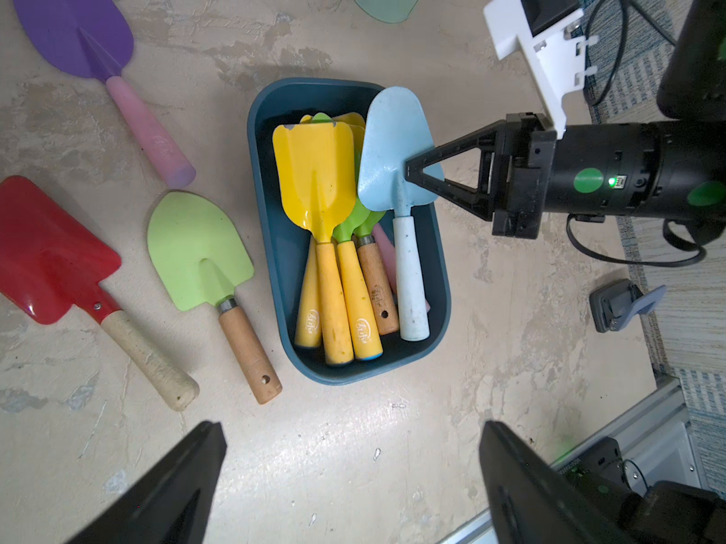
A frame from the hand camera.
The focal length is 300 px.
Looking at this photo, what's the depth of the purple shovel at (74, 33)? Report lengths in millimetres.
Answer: 238 millimetres or so.
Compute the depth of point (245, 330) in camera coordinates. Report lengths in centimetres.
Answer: Point (245, 330) sits about 25.7 centimetres away.
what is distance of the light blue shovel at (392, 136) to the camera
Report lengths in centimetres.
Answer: Maybe 25.0 centimetres.
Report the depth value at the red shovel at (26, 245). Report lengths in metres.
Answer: It's 0.211 metres away.
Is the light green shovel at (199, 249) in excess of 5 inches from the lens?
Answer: yes
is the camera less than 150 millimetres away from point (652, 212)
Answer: no
